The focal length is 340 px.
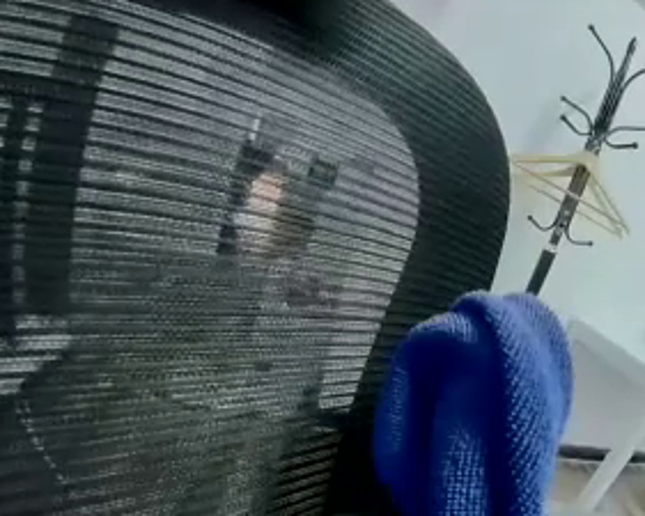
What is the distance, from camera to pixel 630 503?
94.8 centimetres

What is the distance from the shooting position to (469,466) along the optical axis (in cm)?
5.6

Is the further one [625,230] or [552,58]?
[552,58]

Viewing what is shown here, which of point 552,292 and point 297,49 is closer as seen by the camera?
point 297,49

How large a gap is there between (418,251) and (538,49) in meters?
1.34

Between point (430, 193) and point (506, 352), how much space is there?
0.10 meters

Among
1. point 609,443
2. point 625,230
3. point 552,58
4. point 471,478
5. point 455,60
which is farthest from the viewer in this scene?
point 609,443

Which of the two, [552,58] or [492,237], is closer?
[492,237]

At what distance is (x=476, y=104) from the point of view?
15.4cm

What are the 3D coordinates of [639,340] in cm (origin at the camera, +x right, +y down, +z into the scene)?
(138.7, 32.1, 107.8)

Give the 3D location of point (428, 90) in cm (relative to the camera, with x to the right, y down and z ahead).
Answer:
(4.0, -7.4, 14.4)

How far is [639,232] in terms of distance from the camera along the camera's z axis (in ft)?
3.49

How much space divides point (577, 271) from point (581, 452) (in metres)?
1.05

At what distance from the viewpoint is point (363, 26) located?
0.419ft

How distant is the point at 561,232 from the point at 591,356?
0.73 metres

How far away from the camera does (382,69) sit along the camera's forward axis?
13.5cm

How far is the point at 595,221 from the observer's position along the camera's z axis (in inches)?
34.40

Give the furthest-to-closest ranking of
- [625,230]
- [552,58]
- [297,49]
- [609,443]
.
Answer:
[609,443], [552,58], [625,230], [297,49]

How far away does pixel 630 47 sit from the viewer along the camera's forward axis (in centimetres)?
77.4

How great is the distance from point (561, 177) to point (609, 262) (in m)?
0.52

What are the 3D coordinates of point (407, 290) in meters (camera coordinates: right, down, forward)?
(0.037, 0.014, 0.153)

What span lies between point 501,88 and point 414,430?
4.298 feet

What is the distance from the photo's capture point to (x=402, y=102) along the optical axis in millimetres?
141
